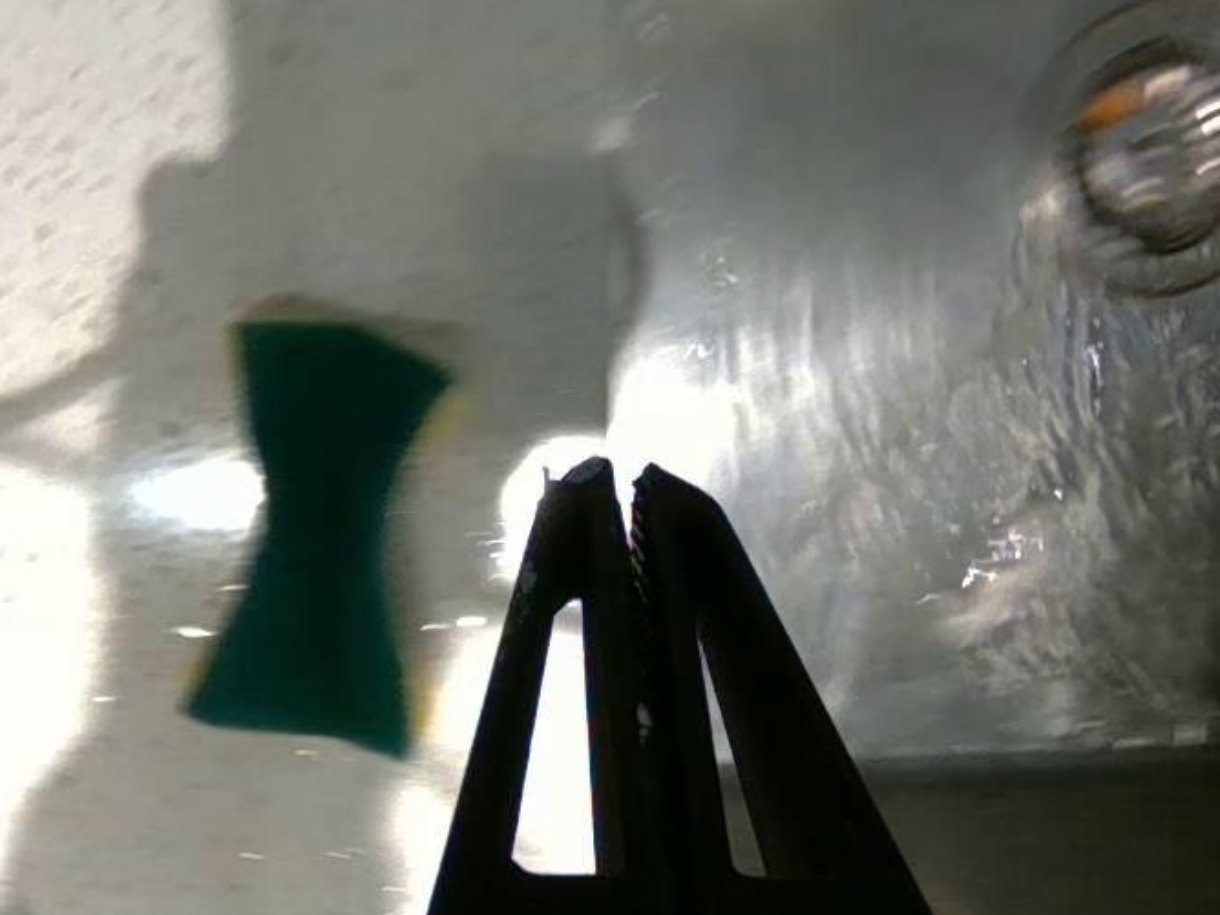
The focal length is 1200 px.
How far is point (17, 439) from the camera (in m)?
0.276
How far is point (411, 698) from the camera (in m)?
0.291
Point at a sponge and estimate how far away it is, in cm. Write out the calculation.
Location: (298, 674)
Edges: (297, 732), (351, 321)
Span in pixels = √((351 - 297)² + (732 - 321)²) = 415 px
Actual span ≈ 10.0 cm
Distance = focal length · actual span / span in pixels = 1200 · 10.0 / 415 = 28.9 cm
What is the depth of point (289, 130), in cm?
26.9
